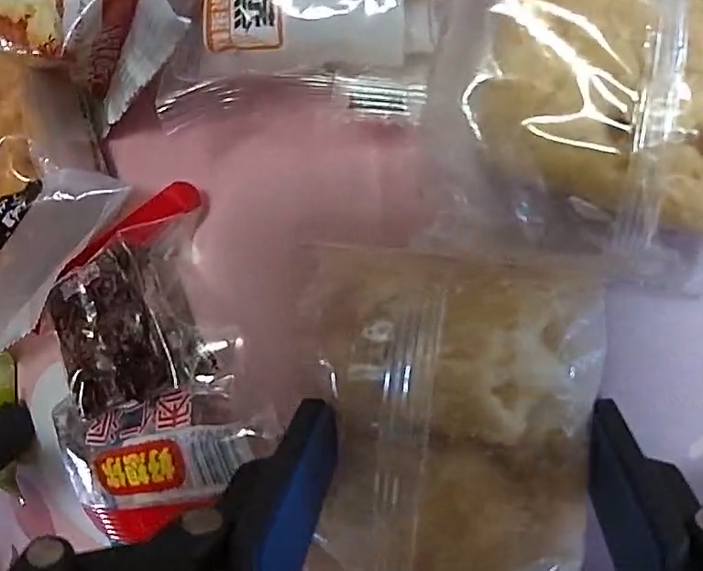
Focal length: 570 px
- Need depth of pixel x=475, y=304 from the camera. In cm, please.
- The camera is 10.6 cm from pixel x=475, y=304.
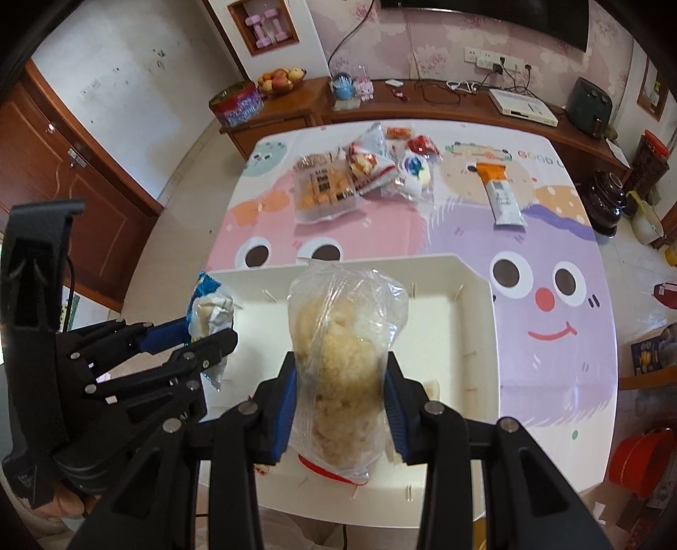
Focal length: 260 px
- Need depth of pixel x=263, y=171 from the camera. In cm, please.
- The camera is 46.7 cm from pixel x=263, y=171.
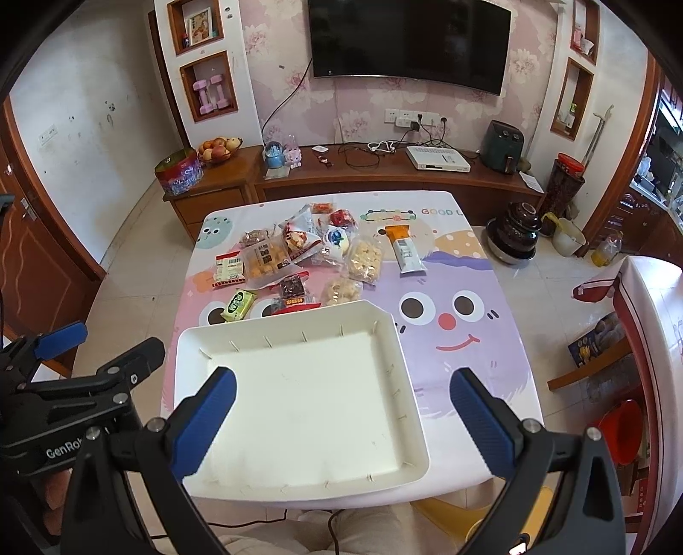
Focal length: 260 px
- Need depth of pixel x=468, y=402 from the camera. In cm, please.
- The camera is 9.2 cm from pixel x=468, y=402.
